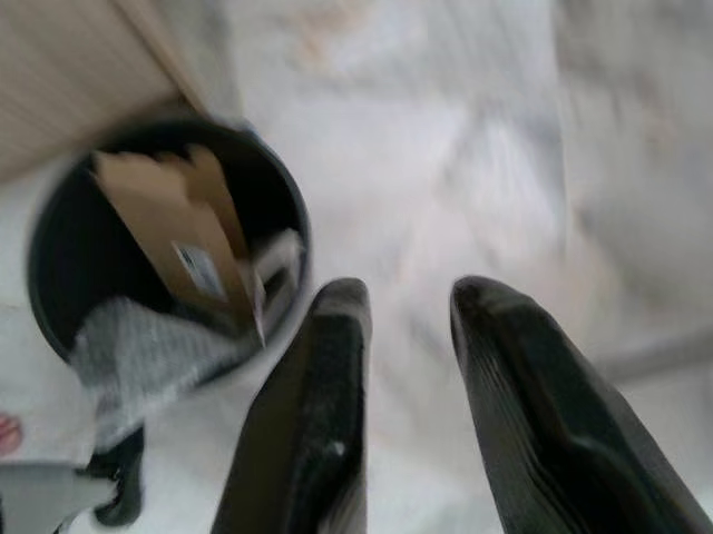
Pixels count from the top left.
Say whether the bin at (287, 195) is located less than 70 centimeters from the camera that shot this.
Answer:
Yep.
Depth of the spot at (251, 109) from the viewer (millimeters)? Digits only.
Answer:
762
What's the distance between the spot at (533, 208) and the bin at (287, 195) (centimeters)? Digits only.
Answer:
44.4
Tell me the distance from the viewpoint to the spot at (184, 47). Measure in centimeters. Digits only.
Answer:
78.0
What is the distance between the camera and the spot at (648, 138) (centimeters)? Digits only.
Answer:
78.6
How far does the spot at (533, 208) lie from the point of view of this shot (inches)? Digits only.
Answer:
28.3
